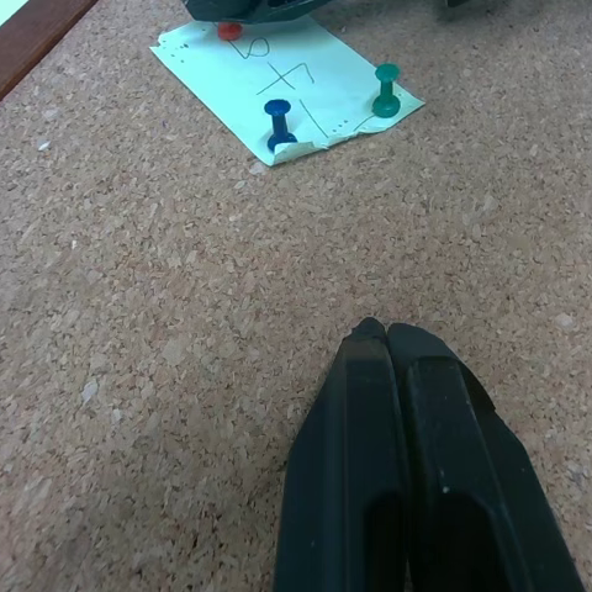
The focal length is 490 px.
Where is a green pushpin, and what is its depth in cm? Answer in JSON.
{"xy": [386, 105], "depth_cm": 13.9}
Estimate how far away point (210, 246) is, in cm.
11.7
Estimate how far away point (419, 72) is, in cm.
15.2
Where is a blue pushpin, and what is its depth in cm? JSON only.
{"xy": [276, 107], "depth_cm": 12.3}
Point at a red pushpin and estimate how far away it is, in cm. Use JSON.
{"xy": [230, 31], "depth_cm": 15.7}
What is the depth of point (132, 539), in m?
0.087
